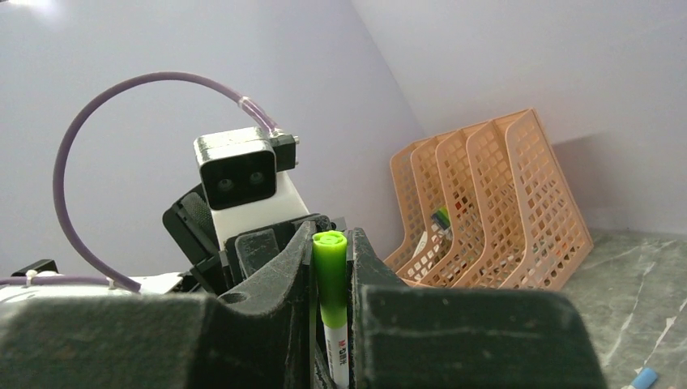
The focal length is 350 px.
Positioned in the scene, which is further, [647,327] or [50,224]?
[50,224]

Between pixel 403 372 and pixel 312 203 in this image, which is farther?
pixel 312 203

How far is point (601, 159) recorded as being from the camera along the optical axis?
57.9 centimetres

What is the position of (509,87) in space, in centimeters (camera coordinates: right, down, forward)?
(29.0, -19.3, 63.7)

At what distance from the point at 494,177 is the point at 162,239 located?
0.64 m

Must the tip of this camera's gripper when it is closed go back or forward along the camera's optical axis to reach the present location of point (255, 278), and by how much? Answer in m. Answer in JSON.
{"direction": "back", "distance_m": 0.057}

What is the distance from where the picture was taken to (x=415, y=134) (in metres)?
0.94

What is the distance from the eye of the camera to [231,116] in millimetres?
735

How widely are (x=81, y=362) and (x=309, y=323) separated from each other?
0.253ft

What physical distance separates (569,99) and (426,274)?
41.0 centimetres

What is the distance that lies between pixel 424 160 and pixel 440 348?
0.78 m

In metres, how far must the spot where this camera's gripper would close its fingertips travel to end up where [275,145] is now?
0.09

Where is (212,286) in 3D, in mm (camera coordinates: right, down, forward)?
(-100, 68, 255)

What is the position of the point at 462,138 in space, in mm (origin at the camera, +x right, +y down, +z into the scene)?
(221, -108, 692)

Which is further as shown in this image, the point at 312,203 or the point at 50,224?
the point at 312,203

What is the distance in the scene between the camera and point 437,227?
0.76 m

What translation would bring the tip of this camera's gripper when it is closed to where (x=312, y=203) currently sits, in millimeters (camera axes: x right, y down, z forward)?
(-80, 6, 656)

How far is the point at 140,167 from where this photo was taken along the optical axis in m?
0.66

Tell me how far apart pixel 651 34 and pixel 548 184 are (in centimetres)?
25.2

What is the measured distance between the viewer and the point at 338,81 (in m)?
0.84

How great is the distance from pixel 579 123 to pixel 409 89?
39.4cm

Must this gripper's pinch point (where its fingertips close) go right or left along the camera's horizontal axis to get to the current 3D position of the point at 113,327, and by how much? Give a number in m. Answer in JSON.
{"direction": "left", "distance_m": 0.016}

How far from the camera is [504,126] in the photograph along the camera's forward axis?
607 millimetres

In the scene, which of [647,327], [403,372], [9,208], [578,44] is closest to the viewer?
[403,372]

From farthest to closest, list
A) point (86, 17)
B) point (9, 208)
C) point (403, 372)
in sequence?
point (86, 17)
point (9, 208)
point (403, 372)

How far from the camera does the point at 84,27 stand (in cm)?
63.2

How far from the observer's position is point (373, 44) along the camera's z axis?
886 mm
